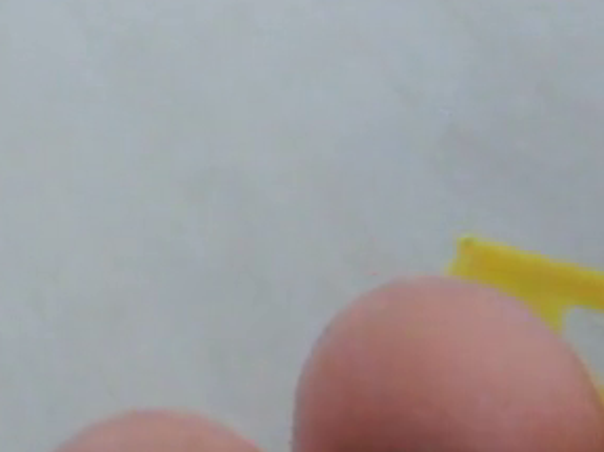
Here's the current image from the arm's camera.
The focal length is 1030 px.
I'd like to know which is nearer the camera: the spot at pixel x=224, y=291 or the spot at pixel x=424, y=47. Reply in plain English. -> Checking the spot at pixel x=224, y=291 against the spot at pixel x=424, y=47, the one with less depth is the spot at pixel x=224, y=291.
How far is the spot at pixel x=556, y=352 from me, looking through this camera? Reply in plain English. -> Measured from the camera, the spot at pixel x=556, y=352 is 14.7 cm away.
Is the spot at pixel x=251, y=110 set back farther from the camera than the spot at pixel x=600, y=249? -> Yep
How far from the spot at pixel x=470, y=146 is the spot at pixel x=600, y=249? Reply in plain English. -> The 3D distance between the spot at pixel x=600, y=249 and the spot at pixel x=470, y=146 comes to 4.5 cm.
If I'm looking through this camera, how far away is the spot at pixel x=470, y=146? Reply in plain English. -> Judging by eye, the spot at pixel x=470, y=146 is 26.4 cm from the camera.
how far between the spot at pixel x=424, y=47 and the spot at pixel x=556, y=352
Reply in plain English. -> Taking depth into account, the spot at pixel x=424, y=47 and the spot at pixel x=556, y=352 are 16.4 cm apart.
